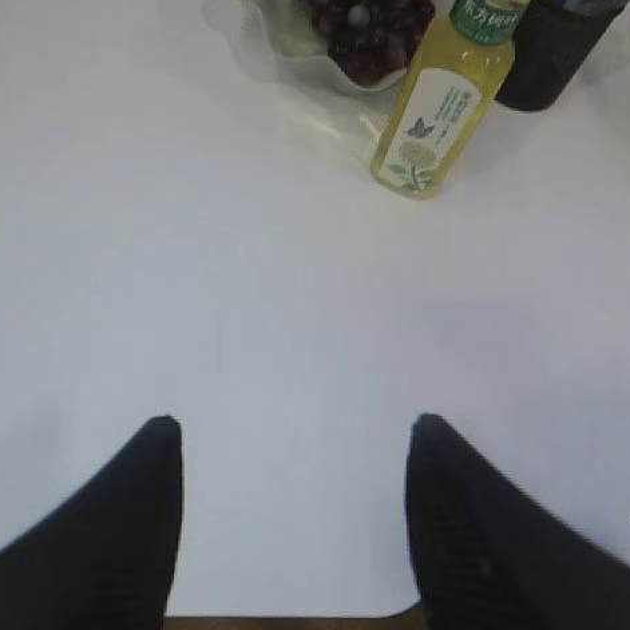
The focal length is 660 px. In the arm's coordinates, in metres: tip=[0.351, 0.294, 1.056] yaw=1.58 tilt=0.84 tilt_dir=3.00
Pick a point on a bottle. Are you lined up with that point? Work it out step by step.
Bottle: pixel (460, 67)
Where the gripper would land, going straight down: (201, 568)
Offset right in the image ~ 0.136 m
Offset up in the image ~ 0.286 m
Image right, in the arm's axes = (cos(yaw), sin(yaw)) = (cos(1.58), sin(1.58)) = (-0.009, 1.000)
Image up, in the arm's axes = (-sin(yaw), cos(yaw)) = (-1.000, -0.009)
Move = offset right * image right + offset up * image up = 0.136 * (-0.009, 1.000) + 0.286 * (-1.000, -0.009) = (-0.287, 0.133) m
Goal = tip + move = (0.351, 0.294) + (-0.287, 0.133) = (0.064, 0.427) m
Distance to move = sqrt((-0.287)**2 + 0.133**2) = 0.316 m
Lined up (within 0.02 m)? 0.316 >= 0.02, so no
